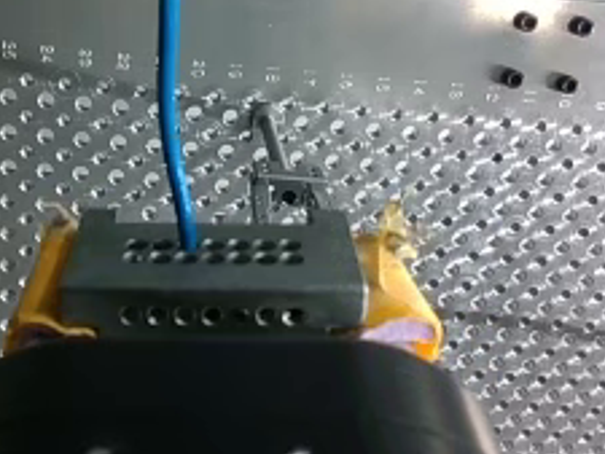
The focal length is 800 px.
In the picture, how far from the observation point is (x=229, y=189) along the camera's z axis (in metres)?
0.455

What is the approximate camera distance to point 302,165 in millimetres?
454

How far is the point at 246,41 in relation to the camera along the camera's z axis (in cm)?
42.2

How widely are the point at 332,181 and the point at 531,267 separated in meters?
0.133

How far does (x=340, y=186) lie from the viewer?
46.2cm

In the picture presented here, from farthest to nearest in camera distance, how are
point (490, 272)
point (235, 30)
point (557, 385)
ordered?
point (557, 385), point (490, 272), point (235, 30)

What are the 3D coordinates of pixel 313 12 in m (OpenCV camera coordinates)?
(0.006, -0.112, 0.421)

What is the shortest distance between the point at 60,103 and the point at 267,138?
0.115 metres

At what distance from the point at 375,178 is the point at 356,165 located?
0.54 inches

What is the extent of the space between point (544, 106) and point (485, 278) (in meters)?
0.107

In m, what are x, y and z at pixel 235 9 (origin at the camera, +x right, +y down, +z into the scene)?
(-0.035, -0.113, 0.415)

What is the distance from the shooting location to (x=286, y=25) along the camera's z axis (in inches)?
16.60

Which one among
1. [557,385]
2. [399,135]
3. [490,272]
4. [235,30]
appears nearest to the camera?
[235,30]

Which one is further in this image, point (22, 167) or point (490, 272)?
point (490, 272)

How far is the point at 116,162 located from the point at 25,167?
0.167 ft

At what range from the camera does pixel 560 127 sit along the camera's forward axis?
46.4 centimetres

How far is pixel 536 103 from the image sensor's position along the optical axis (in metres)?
0.457

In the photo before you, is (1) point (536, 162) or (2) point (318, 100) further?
(1) point (536, 162)

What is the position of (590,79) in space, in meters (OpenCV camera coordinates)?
(0.154, -0.080, 0.455)

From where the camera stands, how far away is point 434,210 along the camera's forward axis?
47.5cm

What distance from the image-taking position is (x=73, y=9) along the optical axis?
403mm

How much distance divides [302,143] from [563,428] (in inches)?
10.29

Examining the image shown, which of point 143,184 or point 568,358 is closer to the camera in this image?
point 143,184
